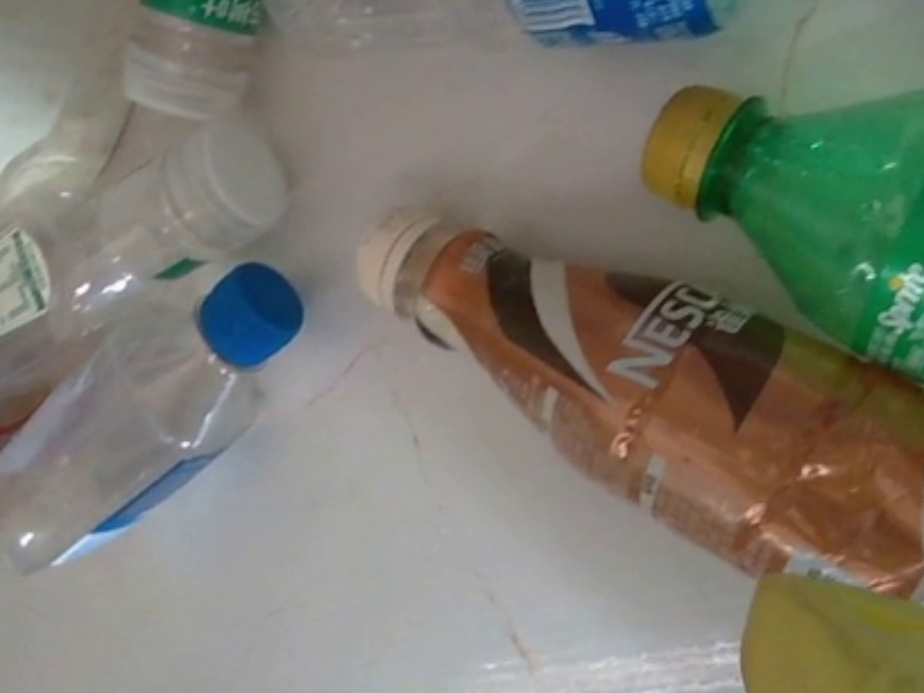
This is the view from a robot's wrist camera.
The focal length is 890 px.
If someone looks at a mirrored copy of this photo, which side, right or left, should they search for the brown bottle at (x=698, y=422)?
left

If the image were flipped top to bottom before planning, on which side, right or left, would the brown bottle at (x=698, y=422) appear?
right

